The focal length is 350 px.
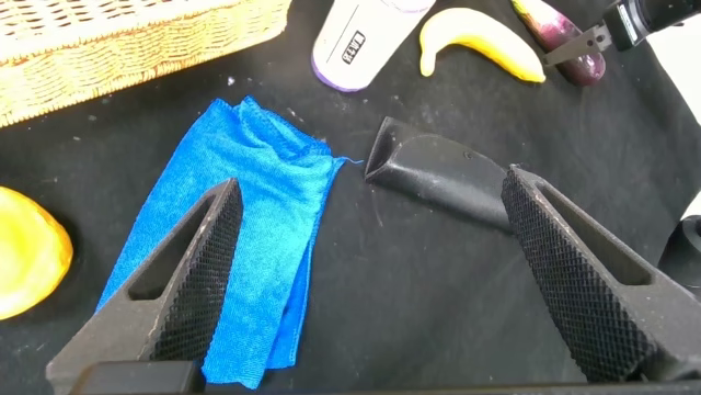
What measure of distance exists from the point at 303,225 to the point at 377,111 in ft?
0.48

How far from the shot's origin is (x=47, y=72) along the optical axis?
0.20 meters

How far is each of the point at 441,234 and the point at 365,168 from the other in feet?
0.32

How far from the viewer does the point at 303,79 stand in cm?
32.0

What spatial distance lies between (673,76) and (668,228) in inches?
12.62

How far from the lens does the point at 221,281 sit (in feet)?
0.34

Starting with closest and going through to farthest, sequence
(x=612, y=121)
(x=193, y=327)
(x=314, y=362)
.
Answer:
(x=193, y=327) < (x=314, y=362) < (x=612, y=121)

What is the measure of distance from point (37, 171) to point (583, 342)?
0.29m

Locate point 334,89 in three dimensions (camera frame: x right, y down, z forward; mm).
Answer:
(-8, -100, 330)

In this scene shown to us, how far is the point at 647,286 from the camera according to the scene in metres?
0.08

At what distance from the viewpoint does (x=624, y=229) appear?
0.46 m

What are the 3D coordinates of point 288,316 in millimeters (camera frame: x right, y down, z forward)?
(-39, 85, 251)

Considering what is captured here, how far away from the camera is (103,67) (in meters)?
0.23

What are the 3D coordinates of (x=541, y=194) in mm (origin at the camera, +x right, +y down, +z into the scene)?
(60, 0, 107)

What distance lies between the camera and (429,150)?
31.5 centimetres

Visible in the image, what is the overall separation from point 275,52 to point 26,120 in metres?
0.19

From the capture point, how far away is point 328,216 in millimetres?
294

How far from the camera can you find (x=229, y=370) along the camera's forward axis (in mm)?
211

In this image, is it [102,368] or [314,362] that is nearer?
[102,368]

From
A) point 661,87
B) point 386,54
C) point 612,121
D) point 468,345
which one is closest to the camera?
point 386,54

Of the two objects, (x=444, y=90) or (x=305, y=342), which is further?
(x=444, y=90)

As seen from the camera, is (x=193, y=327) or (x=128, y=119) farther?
(x=128, y=119)

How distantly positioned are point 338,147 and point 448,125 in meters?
0.14
